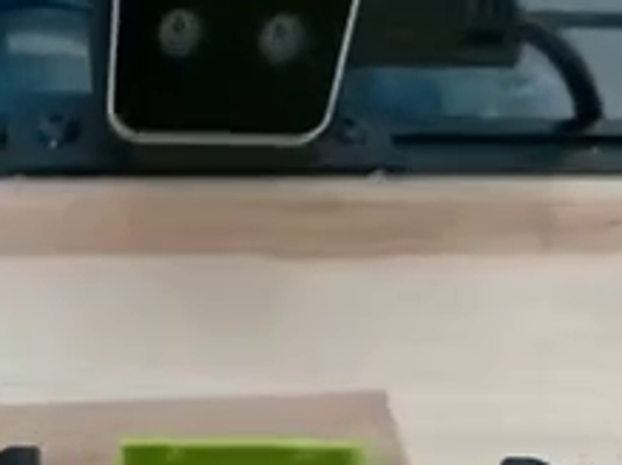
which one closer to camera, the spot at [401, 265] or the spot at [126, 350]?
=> The spot at [126, 350]
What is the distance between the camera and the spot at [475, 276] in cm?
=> 18.1 cm
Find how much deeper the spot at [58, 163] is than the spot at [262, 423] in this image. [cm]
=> 3.4 cm
